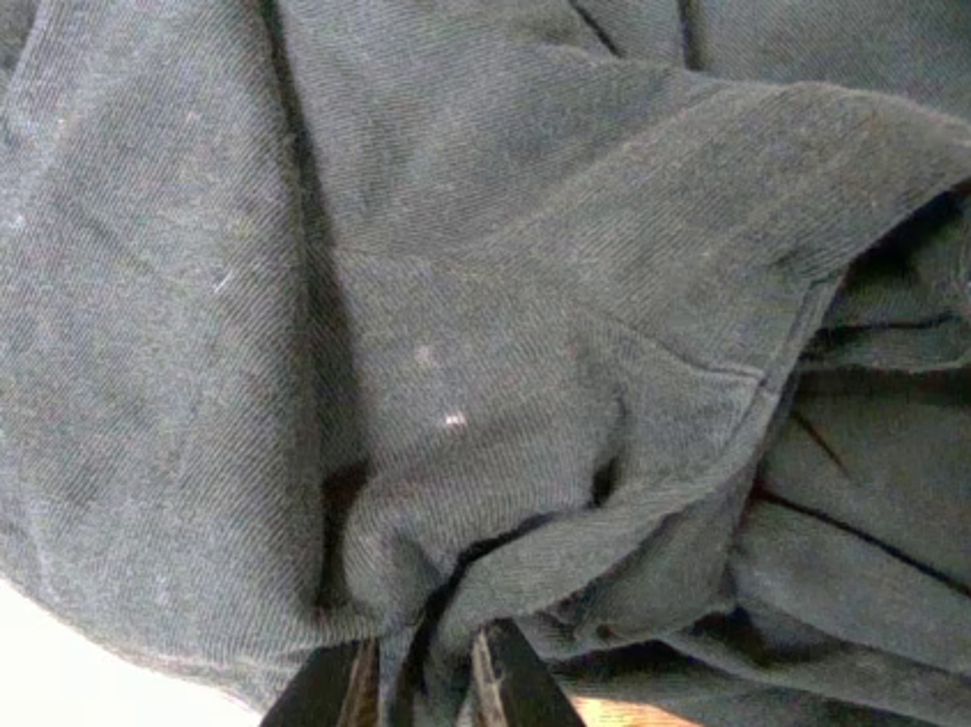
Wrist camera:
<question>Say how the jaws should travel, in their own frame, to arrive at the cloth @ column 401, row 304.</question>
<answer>Left 0.3 cm, then up 3.8 cm, then forward 2.2 cm.</answer>
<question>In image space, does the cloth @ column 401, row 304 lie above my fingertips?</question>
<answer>Yes.</answer>
